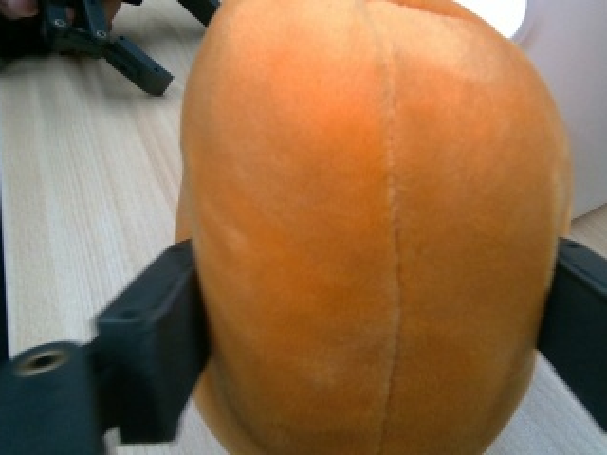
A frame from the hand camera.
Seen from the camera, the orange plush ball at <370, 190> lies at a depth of 0.06 m.
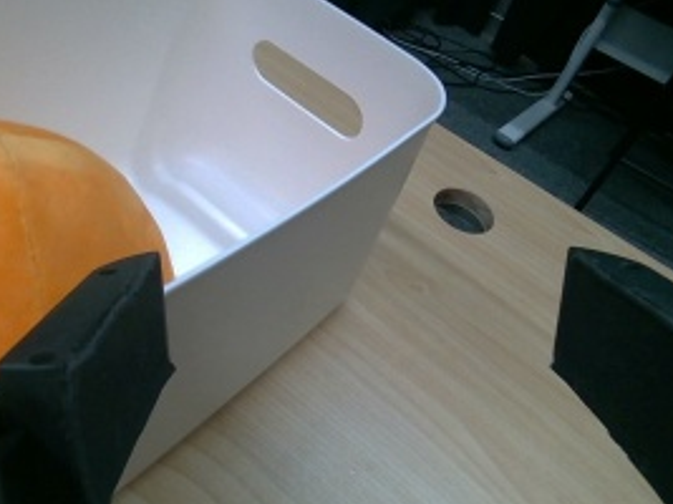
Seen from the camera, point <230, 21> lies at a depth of 0.31 m.
